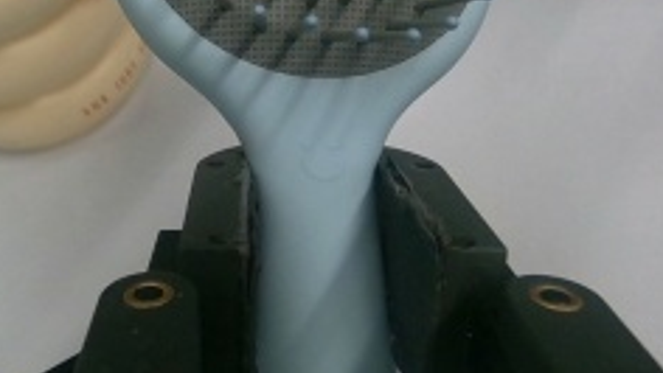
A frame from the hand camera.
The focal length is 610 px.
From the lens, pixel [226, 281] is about 0.072 m away.
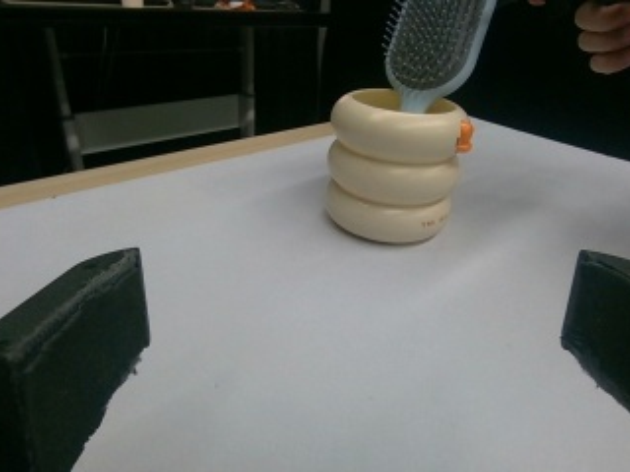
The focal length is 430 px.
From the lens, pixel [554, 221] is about 0.388 m away.
